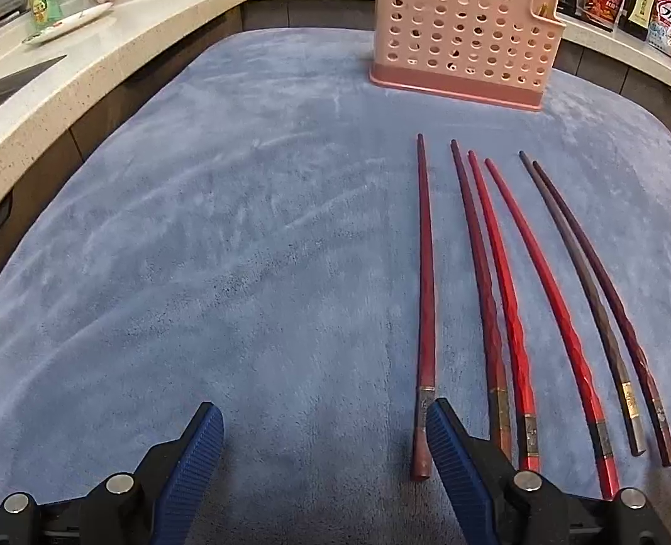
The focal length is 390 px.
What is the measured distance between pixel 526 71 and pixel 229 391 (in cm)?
38.1

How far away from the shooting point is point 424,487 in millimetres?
135

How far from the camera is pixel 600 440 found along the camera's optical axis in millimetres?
139

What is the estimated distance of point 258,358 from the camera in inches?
6.61

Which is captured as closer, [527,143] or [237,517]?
[237,517]

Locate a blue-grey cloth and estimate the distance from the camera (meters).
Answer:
(194, 285), 0.192 meters

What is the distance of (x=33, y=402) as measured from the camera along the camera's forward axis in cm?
14.4

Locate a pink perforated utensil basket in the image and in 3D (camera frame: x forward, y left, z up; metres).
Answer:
(461, 30), at (0.290, -0.116, 0.223)

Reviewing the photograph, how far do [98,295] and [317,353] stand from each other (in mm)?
128

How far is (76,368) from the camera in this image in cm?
15.8

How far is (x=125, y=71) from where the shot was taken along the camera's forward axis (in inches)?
13.74

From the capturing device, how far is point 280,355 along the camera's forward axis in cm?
16.9

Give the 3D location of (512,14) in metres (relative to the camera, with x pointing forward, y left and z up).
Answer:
(0.267, -0.162, 0.238)

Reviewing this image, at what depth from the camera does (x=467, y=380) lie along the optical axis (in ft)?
0.539

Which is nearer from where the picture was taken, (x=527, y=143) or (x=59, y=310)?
(x=59, y=310)

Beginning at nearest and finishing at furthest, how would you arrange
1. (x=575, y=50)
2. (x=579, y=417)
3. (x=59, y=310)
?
(x=579, y=417) → (x=59, y=310) → (x=575, y=50)

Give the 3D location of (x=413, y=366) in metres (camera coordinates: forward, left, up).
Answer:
(0.168, -0.035, -0.042)

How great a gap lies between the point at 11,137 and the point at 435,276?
1.110 feet

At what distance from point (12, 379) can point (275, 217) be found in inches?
7.14
